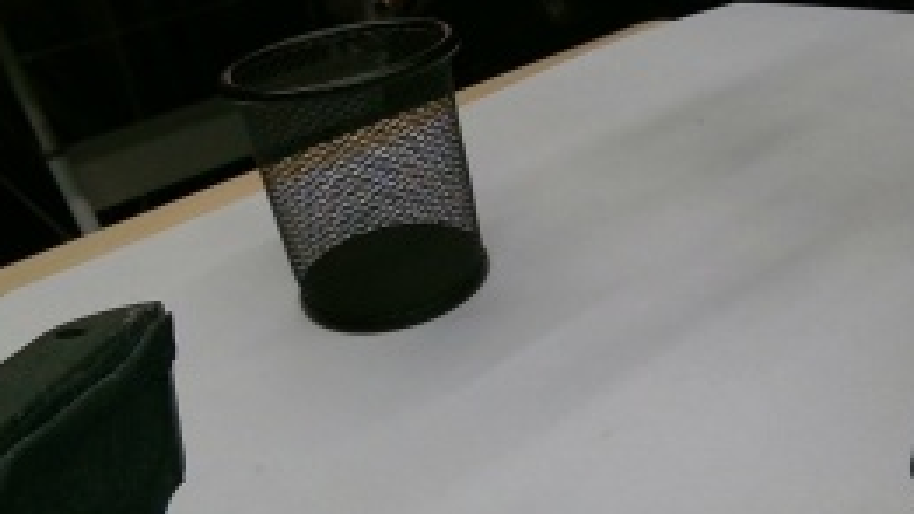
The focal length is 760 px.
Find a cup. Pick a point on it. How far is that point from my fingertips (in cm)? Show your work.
Where the fingertips would meet: pixel (562, 342), depth: about 11.2 cm
Cup: pixel (341, 92), depth: about 25.2 cm
Forward = object depth - fingertip depth = 25.2 - 11.2 = 14.0 cm
Right of the fingertips: about -6.1 cm
Down from the fingertips: about -8.1 cm
Distance = sqrt(forward^2 + right^2 + down^2) = sqrt(14.0^2 + (-6.1)^2 + (-8.1)^2) = 17.3 cm
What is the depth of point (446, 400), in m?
0.261
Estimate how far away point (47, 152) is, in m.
1.441
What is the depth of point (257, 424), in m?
0.266
